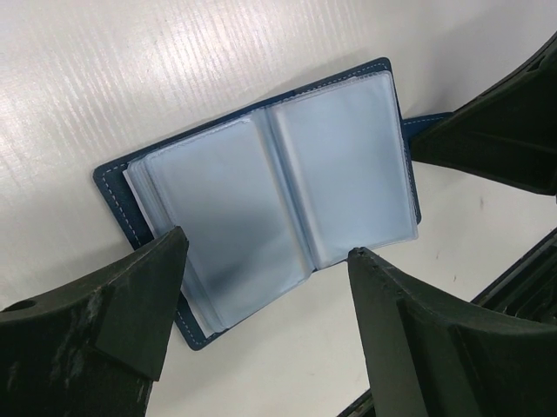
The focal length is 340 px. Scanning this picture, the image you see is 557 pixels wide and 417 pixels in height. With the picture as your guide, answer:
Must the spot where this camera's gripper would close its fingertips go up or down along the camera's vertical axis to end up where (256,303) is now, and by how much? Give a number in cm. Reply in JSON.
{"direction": "down", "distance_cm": 2.8}

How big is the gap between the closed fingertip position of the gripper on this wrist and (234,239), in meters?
0.022

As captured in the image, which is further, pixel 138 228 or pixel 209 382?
pixel 209 382

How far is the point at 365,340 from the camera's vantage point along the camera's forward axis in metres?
0.123

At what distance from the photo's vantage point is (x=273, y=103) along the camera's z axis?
0.549 ft

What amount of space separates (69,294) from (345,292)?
6.71 inches

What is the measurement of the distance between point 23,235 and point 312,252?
0.435 ft

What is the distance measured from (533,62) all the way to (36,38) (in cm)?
22.3

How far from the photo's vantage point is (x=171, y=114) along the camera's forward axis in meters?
0.151

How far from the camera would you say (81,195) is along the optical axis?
14.1cm

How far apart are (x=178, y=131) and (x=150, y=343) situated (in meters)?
0.091

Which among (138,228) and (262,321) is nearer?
(138,228)

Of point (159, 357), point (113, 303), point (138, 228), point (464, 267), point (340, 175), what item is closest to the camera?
point (113, 303)

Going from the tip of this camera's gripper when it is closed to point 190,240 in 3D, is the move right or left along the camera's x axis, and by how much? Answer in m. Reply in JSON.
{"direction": "left", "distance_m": 0.035}

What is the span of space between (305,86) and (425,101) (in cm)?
9.5

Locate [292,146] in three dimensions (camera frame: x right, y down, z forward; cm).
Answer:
(0.6, -3.3, 16.7)

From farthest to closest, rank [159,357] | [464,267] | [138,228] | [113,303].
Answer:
[464,267] > [138,228] > [159,357] > [113,303]

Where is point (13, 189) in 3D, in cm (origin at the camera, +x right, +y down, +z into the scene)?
(-10.3, -0.9, 12.9)

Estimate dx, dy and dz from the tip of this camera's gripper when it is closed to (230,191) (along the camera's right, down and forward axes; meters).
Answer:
(-0.017, -0.029, 0.009)

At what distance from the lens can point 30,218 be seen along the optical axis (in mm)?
134

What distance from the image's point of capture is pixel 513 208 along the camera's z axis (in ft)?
1.011

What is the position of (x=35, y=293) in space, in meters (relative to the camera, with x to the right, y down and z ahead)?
(-0.101, 0.033, 0.139)

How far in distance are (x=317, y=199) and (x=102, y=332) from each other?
0.399 ft

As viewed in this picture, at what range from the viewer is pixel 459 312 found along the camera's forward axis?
0.250 ft

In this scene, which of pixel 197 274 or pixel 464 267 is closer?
pixel 197 274

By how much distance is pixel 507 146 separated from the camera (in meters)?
0.183

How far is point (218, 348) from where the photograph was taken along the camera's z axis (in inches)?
7.33
